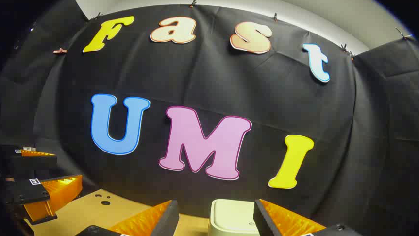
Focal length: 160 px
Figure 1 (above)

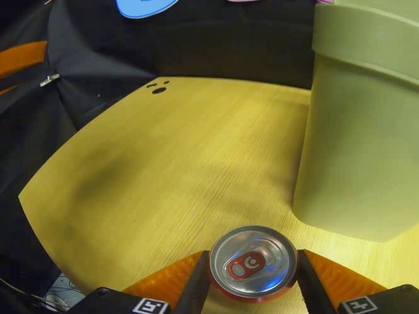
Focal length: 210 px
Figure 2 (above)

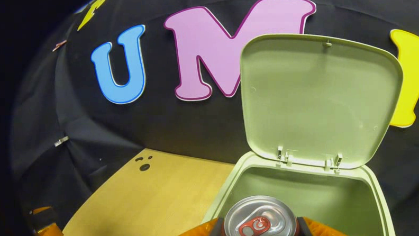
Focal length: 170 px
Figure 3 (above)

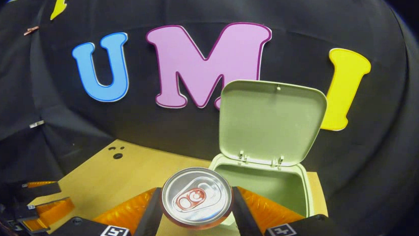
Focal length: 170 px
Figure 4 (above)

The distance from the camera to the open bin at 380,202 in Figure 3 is 90 mm.
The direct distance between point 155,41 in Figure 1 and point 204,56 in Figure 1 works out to 254 mm.
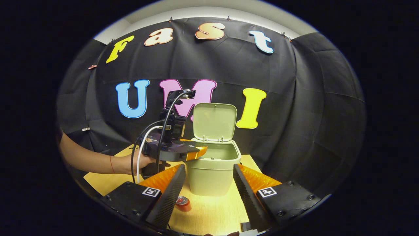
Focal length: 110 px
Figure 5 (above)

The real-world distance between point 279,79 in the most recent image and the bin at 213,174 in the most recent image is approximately 726 mm.
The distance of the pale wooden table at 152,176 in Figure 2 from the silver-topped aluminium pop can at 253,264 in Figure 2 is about 302 mm.
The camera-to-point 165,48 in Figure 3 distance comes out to 410 mm.
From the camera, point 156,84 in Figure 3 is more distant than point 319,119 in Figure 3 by 319 mm.
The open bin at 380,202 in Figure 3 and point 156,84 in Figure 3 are 567 mm apart.
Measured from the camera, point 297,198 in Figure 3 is 257 mm away.
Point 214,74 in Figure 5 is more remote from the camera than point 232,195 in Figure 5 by 156 mm.
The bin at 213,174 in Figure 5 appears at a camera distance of 317 mm.
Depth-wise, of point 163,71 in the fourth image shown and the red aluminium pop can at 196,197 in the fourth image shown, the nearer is the red aluminium pop can at 196,197 in the fourth image shown.
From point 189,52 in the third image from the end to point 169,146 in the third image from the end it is 439 mm.
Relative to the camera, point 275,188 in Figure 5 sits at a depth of 61 mm.
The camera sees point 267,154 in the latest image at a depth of 733 mm.
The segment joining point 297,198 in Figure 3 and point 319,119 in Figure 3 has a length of 200 mm.
